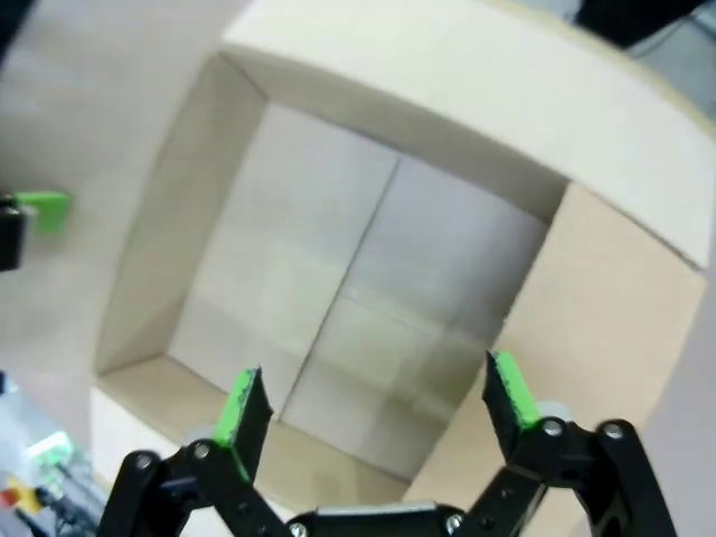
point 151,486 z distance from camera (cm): 8.4
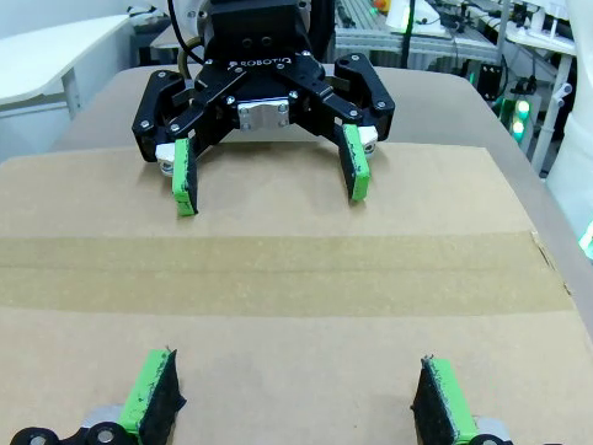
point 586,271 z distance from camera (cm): 35.2
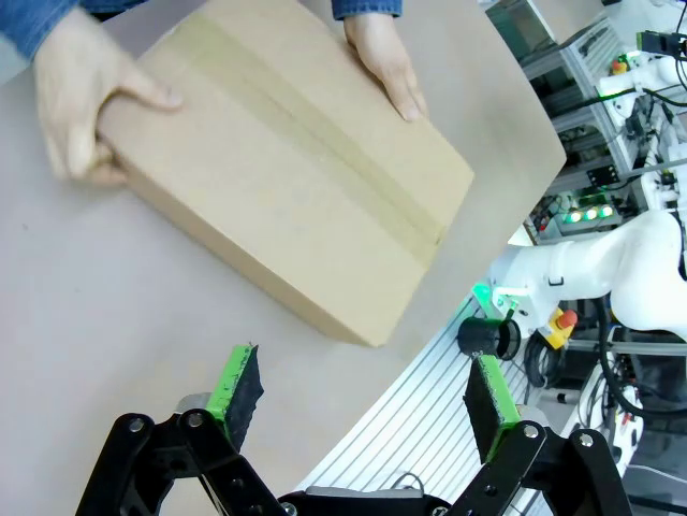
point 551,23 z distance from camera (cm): 114.8
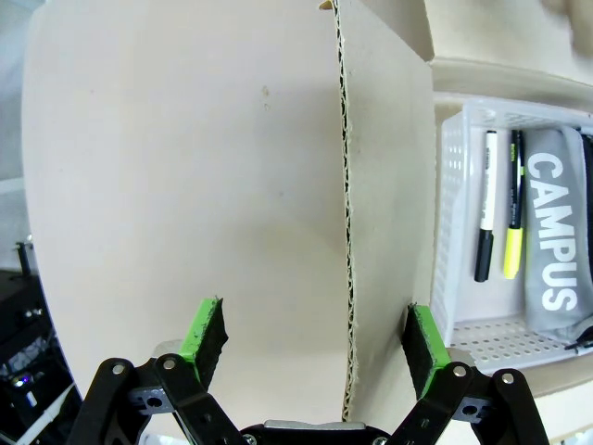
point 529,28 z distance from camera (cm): 14.8
